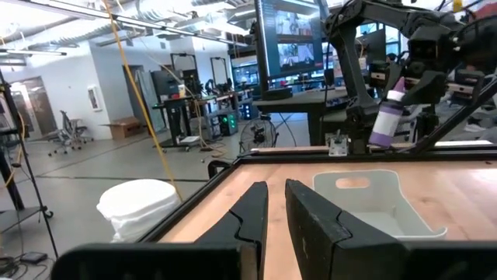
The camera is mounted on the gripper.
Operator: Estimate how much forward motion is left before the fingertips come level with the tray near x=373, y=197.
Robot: 29.2 cm.
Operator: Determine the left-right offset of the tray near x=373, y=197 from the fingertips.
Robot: Right: 20.9 cm.
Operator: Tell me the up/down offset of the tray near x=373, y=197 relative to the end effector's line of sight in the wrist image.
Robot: Down: 19.0 cm.
